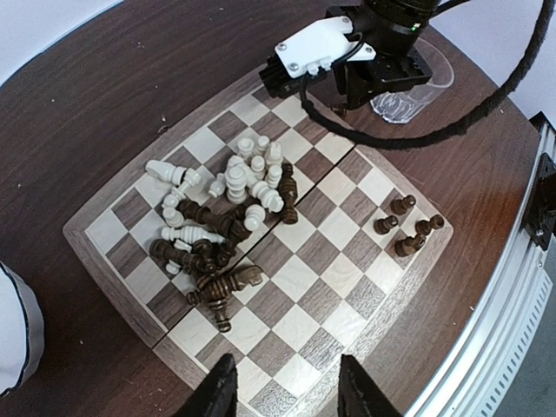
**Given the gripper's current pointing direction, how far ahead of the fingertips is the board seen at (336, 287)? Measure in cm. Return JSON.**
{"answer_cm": 13.9}

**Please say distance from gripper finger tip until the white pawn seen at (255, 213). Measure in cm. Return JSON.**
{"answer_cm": 15.1}

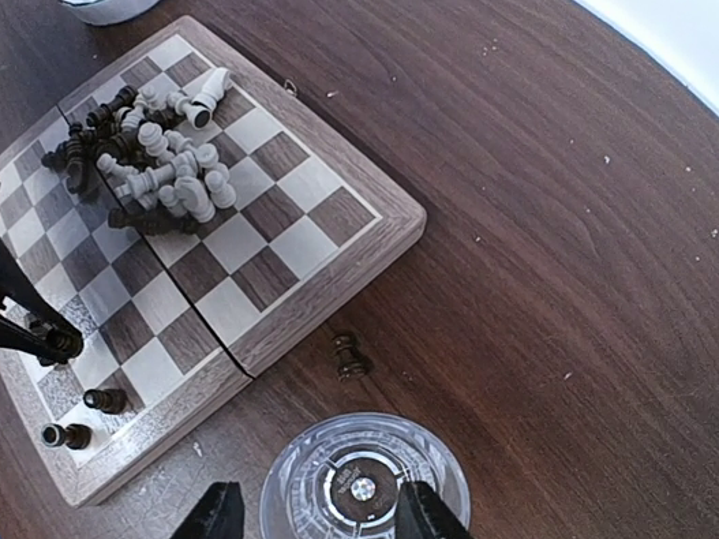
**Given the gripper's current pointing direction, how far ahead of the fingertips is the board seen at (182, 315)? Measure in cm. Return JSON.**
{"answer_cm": 16.8}

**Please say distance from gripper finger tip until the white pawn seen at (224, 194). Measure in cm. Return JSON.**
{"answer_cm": 22.0}

